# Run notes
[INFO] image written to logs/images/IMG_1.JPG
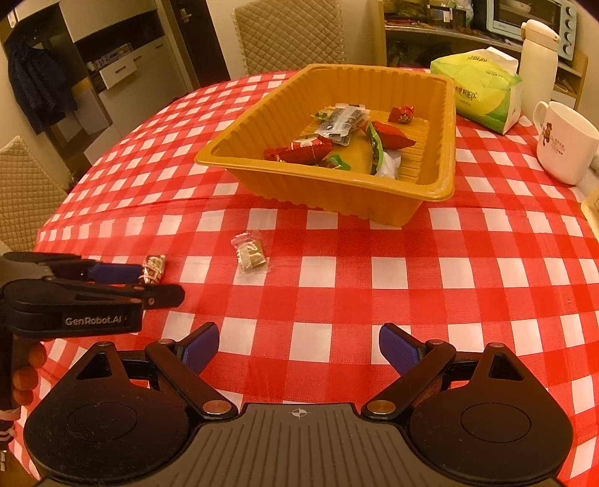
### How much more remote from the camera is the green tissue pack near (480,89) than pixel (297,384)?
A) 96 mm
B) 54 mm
A

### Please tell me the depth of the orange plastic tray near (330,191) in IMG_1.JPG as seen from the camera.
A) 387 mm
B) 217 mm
B

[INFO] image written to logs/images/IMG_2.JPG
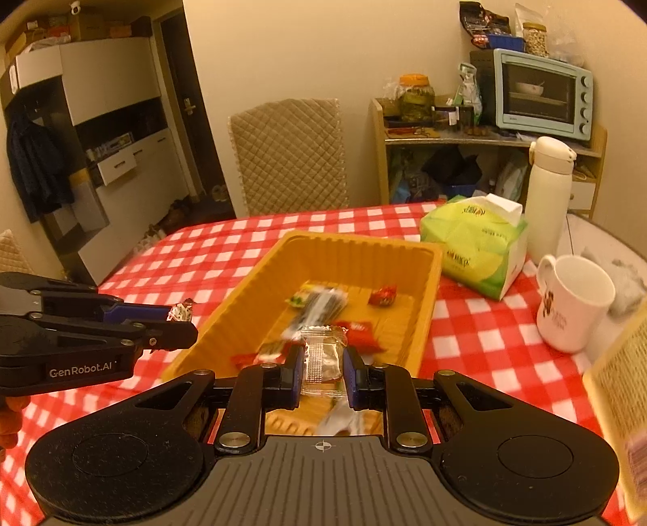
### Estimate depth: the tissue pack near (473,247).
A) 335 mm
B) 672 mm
A

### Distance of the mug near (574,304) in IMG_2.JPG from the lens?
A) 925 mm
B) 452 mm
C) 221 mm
C

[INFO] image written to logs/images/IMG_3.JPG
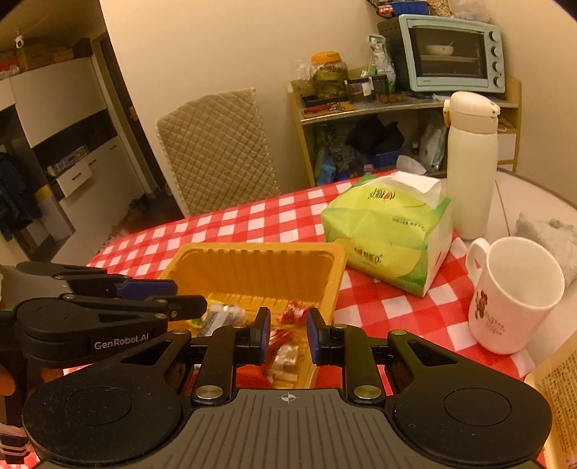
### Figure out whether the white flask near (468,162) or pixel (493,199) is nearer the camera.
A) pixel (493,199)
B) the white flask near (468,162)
B

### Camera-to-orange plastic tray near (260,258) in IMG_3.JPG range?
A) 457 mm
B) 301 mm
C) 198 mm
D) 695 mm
B

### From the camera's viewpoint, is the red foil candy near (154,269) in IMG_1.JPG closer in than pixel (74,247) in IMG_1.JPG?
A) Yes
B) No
A

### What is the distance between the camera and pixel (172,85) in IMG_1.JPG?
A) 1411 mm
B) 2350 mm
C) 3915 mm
B

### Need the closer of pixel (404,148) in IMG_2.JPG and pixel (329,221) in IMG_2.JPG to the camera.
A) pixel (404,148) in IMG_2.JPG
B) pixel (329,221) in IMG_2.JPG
B

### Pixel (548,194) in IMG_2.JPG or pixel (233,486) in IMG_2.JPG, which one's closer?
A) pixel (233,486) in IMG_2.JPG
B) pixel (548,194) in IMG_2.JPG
A

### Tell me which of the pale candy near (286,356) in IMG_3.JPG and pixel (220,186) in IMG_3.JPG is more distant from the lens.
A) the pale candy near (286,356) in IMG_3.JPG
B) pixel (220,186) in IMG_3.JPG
B

